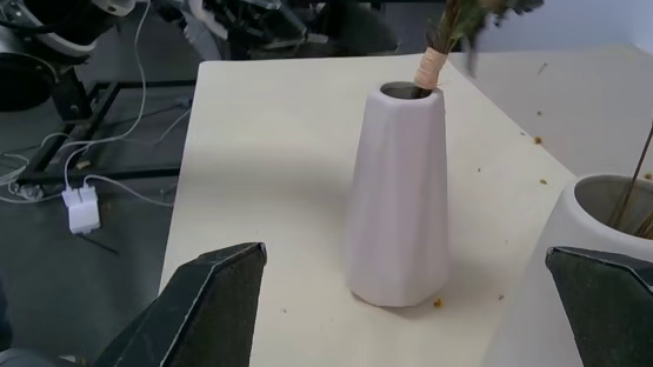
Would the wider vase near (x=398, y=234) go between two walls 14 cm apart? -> Yes.
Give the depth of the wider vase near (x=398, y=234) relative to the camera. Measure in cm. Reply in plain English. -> Seen from the camera, the wider vase near (x=398, y=234) lies at a depth of 28.3 cm.
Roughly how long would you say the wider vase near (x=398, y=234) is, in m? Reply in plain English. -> Physically, the wider vase near (x=398, y=234) is about 0.141 m in length.
